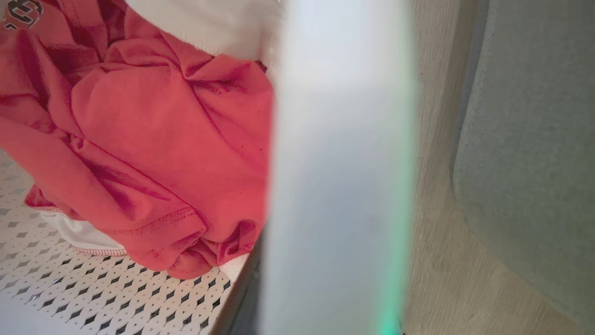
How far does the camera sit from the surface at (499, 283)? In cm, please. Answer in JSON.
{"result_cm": 33.6}
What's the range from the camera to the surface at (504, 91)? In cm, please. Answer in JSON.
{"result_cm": 17.8}
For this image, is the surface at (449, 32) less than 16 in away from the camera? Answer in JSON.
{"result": true}
